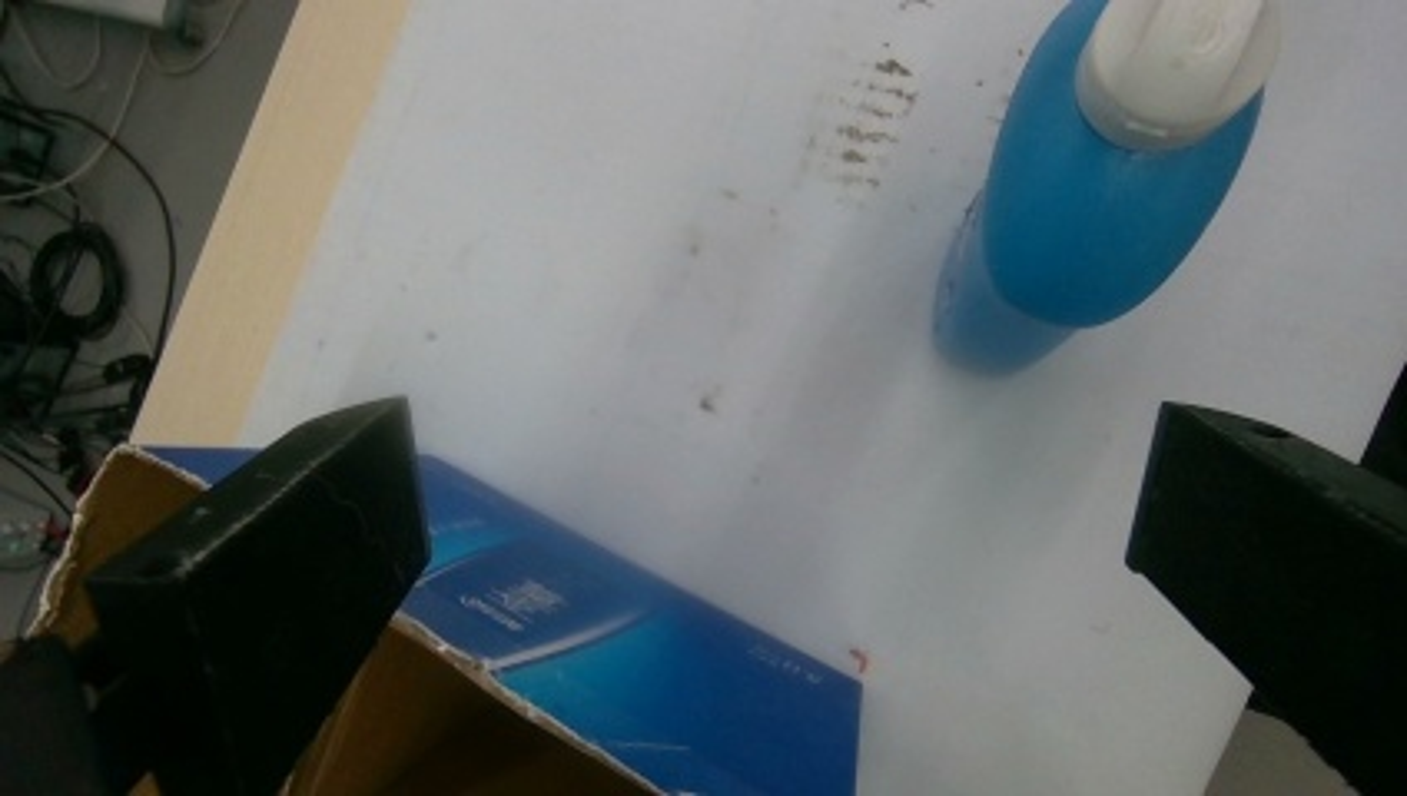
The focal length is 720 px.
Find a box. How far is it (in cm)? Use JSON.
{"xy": [559, 678], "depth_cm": 20.9}
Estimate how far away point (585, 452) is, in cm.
36.2
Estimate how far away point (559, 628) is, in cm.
24.2
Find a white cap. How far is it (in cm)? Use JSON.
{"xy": [1179, 54], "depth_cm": 13.3}
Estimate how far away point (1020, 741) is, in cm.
30.9
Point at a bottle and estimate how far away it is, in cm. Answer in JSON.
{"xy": [1139, 87], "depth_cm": 13.8}
